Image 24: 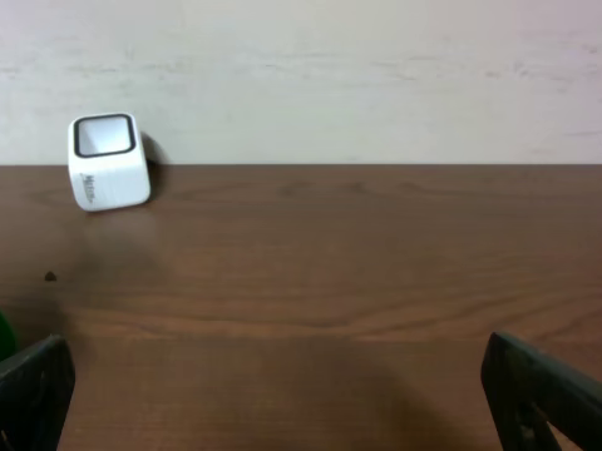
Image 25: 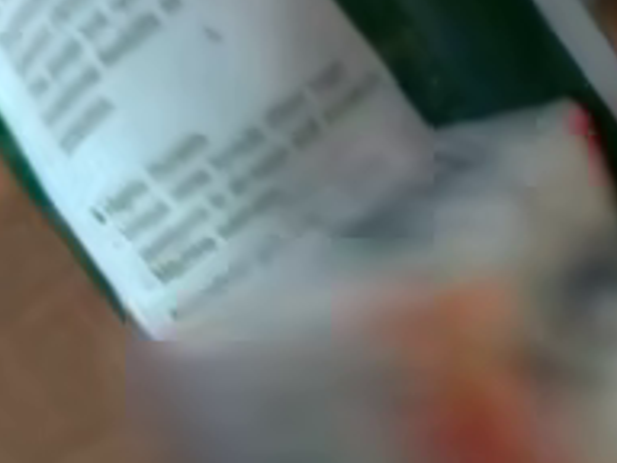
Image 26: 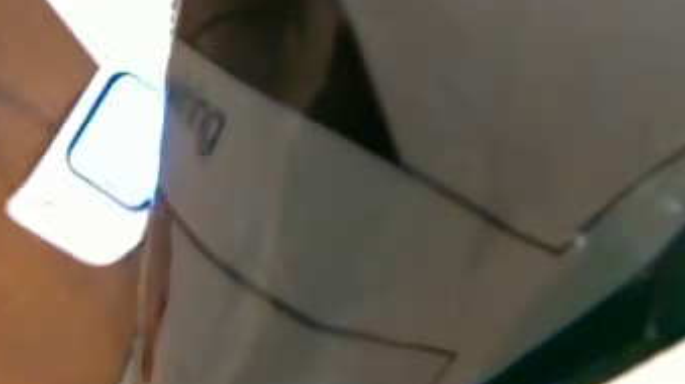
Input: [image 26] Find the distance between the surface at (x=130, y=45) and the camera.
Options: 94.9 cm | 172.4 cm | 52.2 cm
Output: 52.2 cm
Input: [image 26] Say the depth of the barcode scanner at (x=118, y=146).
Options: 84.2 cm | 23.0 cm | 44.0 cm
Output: 44.0 cm
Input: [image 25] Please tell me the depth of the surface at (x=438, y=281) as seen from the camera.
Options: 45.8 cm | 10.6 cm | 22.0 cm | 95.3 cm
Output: 10.6 cm
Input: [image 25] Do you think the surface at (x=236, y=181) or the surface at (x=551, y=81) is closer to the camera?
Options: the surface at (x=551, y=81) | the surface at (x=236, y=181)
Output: the surface at (x=551, y=81)
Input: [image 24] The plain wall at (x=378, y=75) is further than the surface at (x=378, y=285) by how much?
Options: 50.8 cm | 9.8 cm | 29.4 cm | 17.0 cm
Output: 17.0 cm
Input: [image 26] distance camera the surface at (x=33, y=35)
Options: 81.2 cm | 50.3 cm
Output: 50.3 cm
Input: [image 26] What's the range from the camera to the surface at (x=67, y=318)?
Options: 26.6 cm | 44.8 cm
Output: 44.8 cm
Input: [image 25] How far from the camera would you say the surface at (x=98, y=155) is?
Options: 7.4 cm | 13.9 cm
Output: 13.9 cm
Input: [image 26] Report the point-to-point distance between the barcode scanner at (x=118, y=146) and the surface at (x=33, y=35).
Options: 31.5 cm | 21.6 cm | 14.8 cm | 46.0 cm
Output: 14.8 cm
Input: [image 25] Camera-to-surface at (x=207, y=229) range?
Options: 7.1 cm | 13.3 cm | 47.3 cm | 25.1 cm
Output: 13.3 cm
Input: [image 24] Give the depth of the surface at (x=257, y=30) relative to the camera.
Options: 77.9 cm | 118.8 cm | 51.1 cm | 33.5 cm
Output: 51.1 cm
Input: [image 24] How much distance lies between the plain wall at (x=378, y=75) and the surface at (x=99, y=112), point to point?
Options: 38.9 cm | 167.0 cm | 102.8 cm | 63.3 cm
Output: 38.9 cm
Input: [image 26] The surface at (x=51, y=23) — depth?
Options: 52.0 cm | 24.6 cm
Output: 52.0 cm
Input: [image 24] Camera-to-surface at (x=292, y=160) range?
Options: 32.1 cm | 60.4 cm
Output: 60.4 cm
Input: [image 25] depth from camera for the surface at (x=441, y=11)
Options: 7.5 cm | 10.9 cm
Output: 10.9 cm
